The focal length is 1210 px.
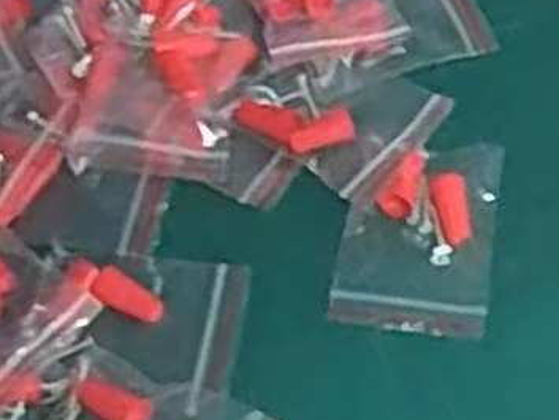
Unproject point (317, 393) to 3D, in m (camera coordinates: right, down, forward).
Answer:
(0.012, 0.057, 0.378)

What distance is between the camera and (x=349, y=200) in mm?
403

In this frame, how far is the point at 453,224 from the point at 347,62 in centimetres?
7.5

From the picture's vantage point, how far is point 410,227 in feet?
1.316

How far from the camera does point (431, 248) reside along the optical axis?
1.307 ft

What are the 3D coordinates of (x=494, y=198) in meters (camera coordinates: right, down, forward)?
(0.073, -0.004, 0.405)

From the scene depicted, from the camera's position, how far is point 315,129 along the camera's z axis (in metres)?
0.421

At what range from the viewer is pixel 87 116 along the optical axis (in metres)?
0.420

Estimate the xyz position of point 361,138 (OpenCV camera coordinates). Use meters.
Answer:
(0.028, -0.025, 0.416)

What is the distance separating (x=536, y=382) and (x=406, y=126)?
99 millimetres

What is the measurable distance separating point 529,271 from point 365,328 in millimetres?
57

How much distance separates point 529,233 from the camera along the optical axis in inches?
15.68

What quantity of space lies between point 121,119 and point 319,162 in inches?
2.75

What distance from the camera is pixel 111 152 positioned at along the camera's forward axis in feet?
1.364

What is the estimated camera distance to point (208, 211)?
40.8 cm

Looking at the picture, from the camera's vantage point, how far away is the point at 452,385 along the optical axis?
37.6cm

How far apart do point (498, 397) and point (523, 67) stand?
12.9 centimetres
